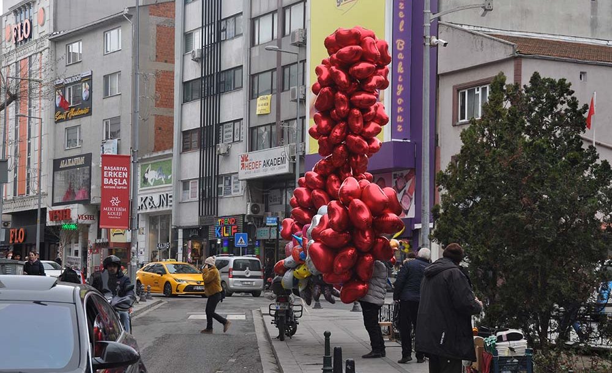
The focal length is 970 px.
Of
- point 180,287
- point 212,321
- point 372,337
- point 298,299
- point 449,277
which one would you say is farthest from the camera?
point 180,287

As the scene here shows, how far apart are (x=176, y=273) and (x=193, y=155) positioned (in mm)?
19739

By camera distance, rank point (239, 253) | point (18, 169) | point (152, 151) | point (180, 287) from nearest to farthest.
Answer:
point (180, 287), point (239, 253), point (152, 151), point (18, 169)

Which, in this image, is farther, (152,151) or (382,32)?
(152,151)

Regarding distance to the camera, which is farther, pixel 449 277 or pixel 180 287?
pixel 180 287

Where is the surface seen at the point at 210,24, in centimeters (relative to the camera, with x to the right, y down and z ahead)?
(-558, -950, 5669)

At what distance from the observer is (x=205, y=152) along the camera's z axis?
56094mm

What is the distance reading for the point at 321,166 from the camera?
57.2ft

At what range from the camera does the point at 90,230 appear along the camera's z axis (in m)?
68.8

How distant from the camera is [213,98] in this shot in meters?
55.8

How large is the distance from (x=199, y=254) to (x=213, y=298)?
121ft

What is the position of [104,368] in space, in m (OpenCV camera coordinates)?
(-1.27, 1.15, 6.09)

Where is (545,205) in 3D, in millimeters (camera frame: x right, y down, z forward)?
(2804, 218, 11305)

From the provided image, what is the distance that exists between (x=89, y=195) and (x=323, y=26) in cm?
2899

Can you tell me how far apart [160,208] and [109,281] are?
45.4 metres

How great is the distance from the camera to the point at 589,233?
1116 centimetres

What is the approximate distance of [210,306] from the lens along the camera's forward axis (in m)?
20.1

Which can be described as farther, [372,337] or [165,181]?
[165,181]

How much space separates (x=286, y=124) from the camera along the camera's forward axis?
49.3 m

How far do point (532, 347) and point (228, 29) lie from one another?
45620mm

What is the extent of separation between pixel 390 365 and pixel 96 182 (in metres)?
55.7

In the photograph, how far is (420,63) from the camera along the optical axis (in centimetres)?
3866

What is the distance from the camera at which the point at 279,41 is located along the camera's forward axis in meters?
50.4
